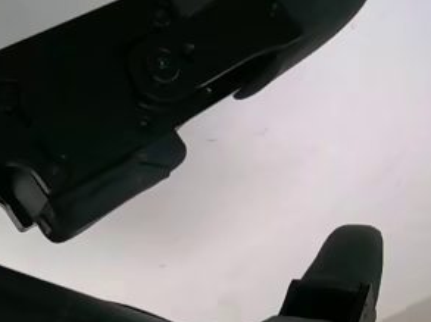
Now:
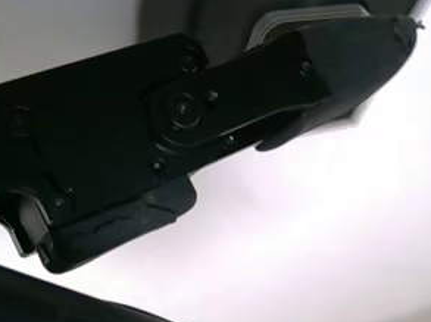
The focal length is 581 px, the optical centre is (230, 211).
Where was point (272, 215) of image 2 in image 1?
[292, 151]
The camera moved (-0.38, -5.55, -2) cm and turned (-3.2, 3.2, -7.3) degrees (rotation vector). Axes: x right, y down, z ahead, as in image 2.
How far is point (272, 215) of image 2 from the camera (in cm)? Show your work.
Same point in image 1: (292, 151)
Lens distortion: small
Without the rotation = (292, 151) rotated by (3.2, -3.2, 7.3) degrees = (269, 125)
Parallax in y = 125 - 215 = -90 px
Pixels from centre = 125 - 211 = -86 px
Depth = (focal length × move down - pixels from centre × move ahead) / parallax = (581 × (-5.55) - (-86) × (-2)) / (-90) = (-3224.55 - 172) / (-90) = -3396.55 / (-90) = 37.7 cm
